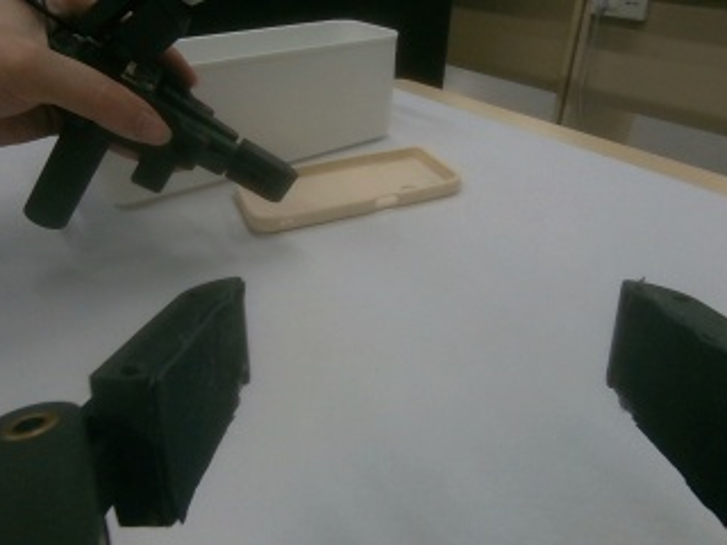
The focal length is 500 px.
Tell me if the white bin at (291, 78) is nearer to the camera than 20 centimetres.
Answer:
No.
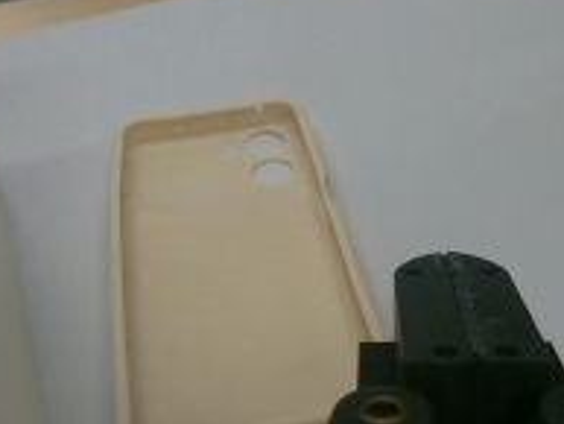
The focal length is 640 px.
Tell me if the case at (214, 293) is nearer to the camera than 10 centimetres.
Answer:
No.
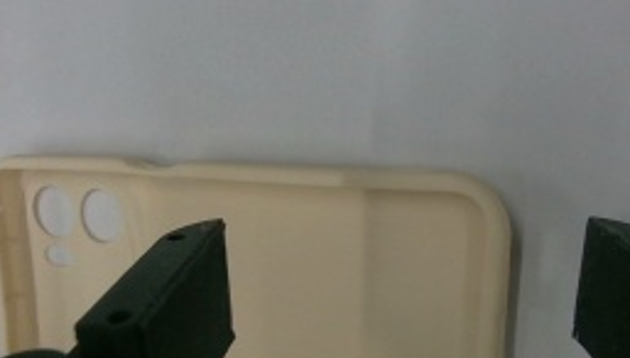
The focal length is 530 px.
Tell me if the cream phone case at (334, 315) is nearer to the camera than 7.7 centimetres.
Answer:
No.
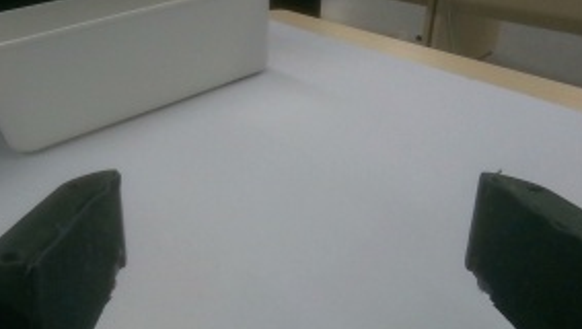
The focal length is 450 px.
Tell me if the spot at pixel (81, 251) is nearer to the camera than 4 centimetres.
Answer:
No.
